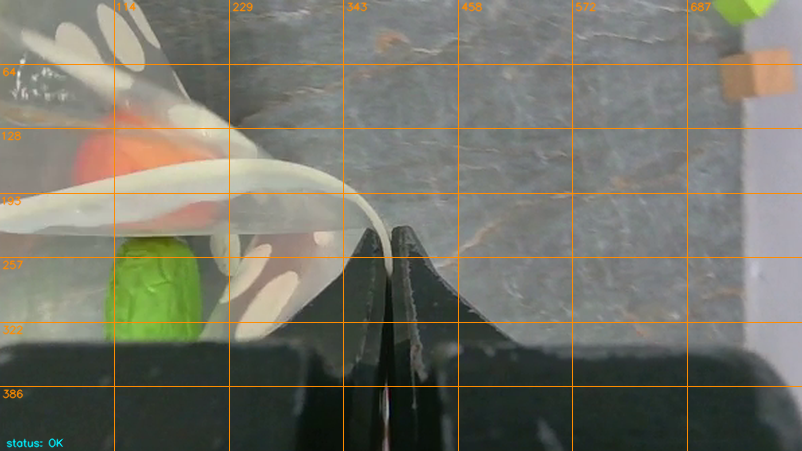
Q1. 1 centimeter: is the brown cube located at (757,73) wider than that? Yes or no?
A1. yes

